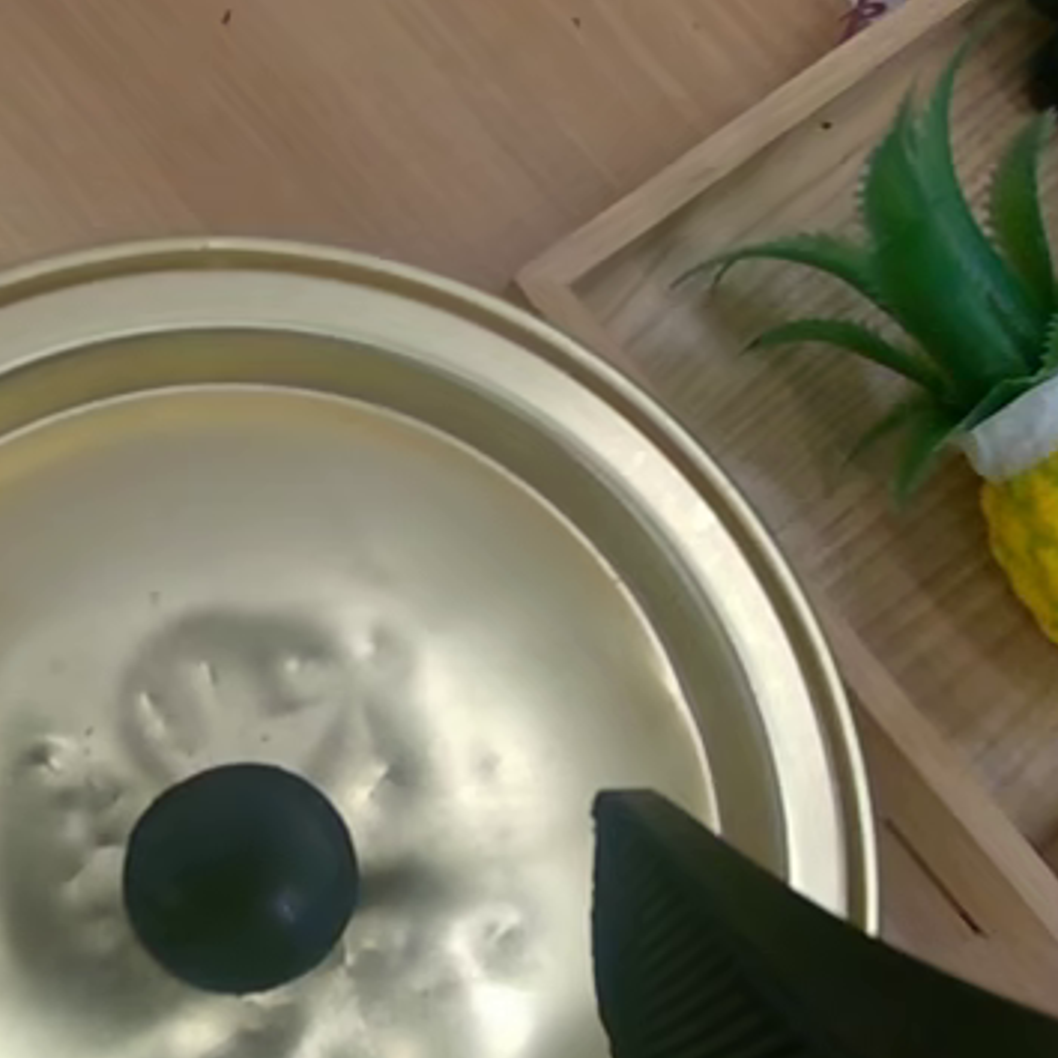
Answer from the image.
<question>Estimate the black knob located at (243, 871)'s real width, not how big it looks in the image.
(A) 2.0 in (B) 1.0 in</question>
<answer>B</answer>
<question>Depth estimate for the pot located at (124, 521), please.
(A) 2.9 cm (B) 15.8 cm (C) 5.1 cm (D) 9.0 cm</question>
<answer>B</answer>
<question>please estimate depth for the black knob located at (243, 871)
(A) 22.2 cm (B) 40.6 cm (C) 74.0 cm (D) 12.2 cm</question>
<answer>D</answer>
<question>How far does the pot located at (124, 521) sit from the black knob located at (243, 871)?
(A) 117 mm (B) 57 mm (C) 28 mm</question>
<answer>B</answer>
